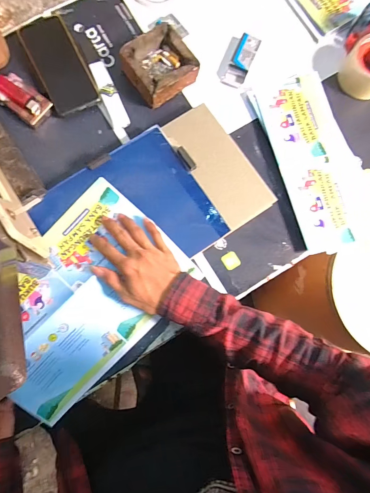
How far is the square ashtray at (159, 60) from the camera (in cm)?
48.2
